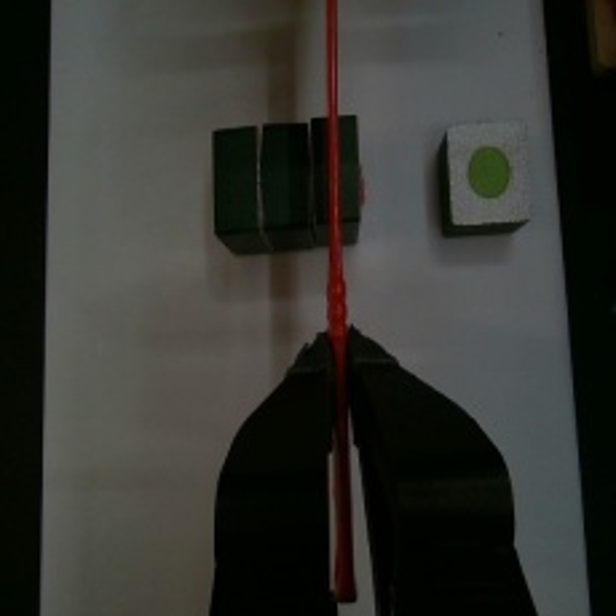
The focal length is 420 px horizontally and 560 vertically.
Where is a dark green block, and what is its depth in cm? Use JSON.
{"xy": [285, 167], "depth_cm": 18.6}
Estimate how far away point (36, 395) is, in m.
0.22
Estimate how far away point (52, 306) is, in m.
0.22
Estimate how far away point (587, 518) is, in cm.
19.7
